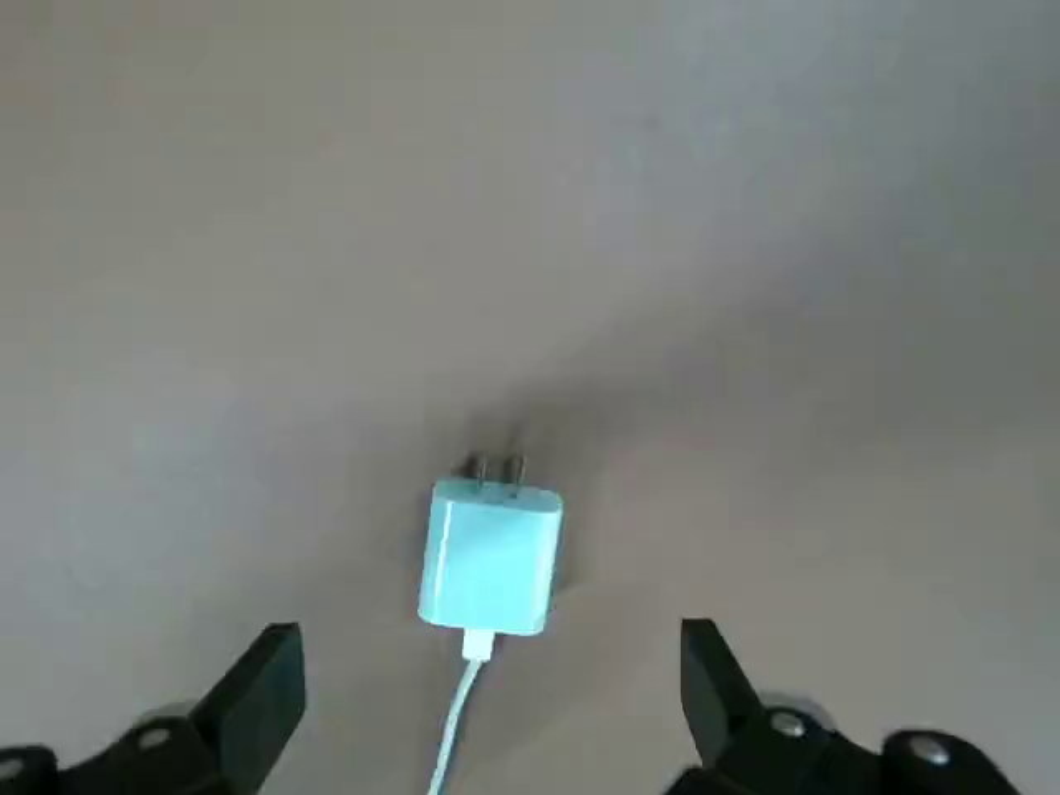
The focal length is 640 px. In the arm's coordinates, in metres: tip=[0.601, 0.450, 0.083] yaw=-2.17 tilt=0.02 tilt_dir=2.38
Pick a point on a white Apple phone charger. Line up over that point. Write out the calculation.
White Apple phone charger: pixel (492, 554)
Going straight down, the gripper lands at: (506, 550)
Offset right in the image ~ -0.004 m
Offset up in the image ~ -0.001 m
Image right, in the arm's axes = (cos(yaw), sin(yaw)) = (cos(-2.17), sin(-2.17)) = (-0.564, -0.826)
Image up, in the arm's axes = (-sin(yaw), cos(yaw)) = (0.826, -0.564)
Move = offset right * image right + offset up * image up = -0.004 * (-0.564, -0.826) + (-0.001) * (0.826, -0.564) = (0.001, 0.004) m
New position = tip + move = (0.601, 0.450) + (0.001, 0.004) = (0.602, 0.454) m
Length of the move = sqrt(0.001**2 + 0.004**2) = 0.004 m
Lined up before moving (within 0.02 m)? 0.004 < 0.02, so yes
